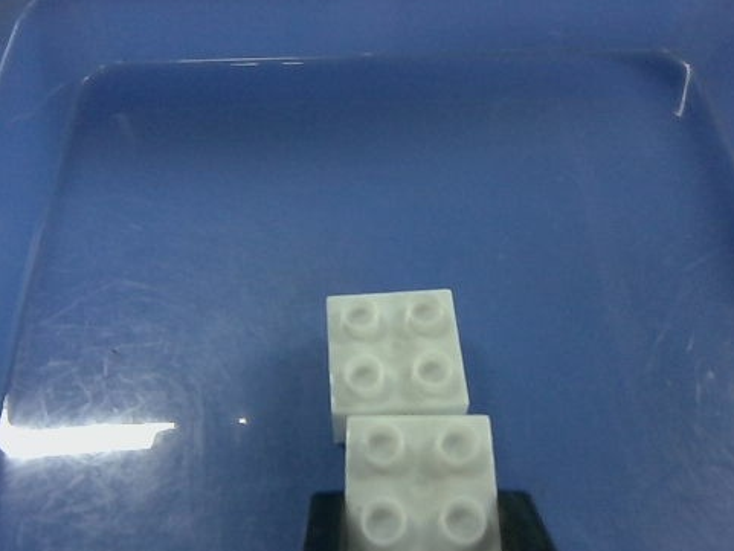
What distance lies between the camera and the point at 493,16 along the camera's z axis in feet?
0.823

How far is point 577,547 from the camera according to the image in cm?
16.5

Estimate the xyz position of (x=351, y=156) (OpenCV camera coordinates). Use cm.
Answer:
(-0.5, -3.9, 23.3)

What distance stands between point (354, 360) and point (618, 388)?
72mm

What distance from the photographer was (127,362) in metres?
0.192

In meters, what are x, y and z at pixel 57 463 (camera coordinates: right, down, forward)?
(-0.077, 0.047, 0.177)

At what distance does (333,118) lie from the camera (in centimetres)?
24.3

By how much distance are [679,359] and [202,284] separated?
0.442 ft

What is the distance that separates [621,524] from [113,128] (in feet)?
0.642

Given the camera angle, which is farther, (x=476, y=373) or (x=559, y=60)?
(x=559, y=60)

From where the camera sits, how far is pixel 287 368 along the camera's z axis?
7.52 inches

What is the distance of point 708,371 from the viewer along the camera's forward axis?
190mm

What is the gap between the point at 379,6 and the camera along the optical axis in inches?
9.72

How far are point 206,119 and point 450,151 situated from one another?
83 millimetres

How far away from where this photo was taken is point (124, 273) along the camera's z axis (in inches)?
8.17

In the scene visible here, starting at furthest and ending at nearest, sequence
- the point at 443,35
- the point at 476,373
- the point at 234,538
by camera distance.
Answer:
1. the point at 443,35
2. the point at 476,373
3. the point at 234,538

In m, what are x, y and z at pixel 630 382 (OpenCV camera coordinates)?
(0.070, 0.028, 0.188)

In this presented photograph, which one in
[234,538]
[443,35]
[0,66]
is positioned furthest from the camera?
[443,35]

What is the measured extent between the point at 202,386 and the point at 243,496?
0.032m

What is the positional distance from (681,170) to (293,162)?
125 mm

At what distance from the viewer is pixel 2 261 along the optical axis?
0.657 ft

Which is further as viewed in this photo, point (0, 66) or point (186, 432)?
point (0, 66)

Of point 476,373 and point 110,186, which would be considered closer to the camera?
point 476,373
